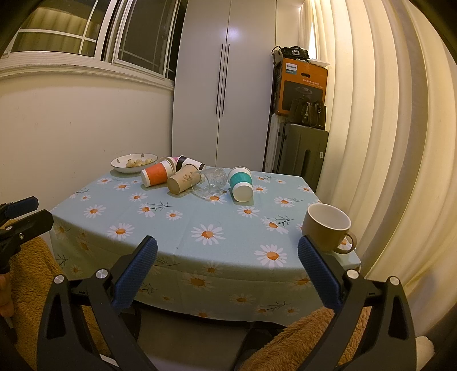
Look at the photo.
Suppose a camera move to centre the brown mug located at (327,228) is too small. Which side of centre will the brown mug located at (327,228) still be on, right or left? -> Right
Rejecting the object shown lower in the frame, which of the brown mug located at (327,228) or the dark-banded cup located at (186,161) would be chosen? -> The dark-banded cup
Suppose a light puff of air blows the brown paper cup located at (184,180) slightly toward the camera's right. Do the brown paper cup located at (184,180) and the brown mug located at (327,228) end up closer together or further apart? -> Closer together
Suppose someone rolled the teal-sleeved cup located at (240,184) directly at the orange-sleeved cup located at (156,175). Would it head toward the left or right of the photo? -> Left
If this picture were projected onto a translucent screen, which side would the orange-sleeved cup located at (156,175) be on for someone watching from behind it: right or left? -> Right
